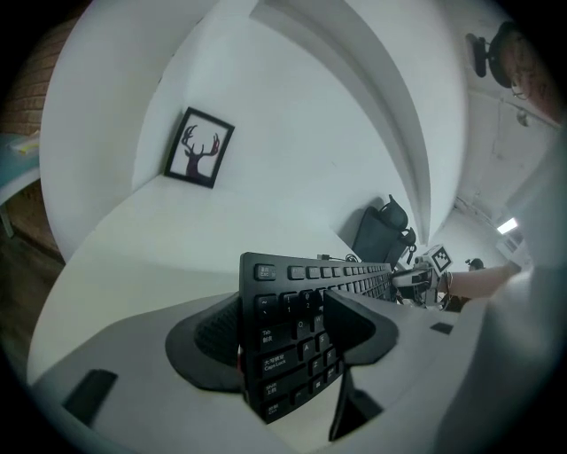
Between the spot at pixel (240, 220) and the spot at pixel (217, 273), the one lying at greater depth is the spot at pixel (240, 220).
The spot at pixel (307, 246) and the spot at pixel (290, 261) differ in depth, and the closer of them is the spot at pixel (290, 261).
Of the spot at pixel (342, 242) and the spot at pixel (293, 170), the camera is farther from the spot at pixel (342, 242).
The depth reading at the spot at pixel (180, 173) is 11.9 inches.
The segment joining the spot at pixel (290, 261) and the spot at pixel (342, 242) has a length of 24.3 inches.
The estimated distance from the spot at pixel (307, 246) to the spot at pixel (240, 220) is 8.3 inches.
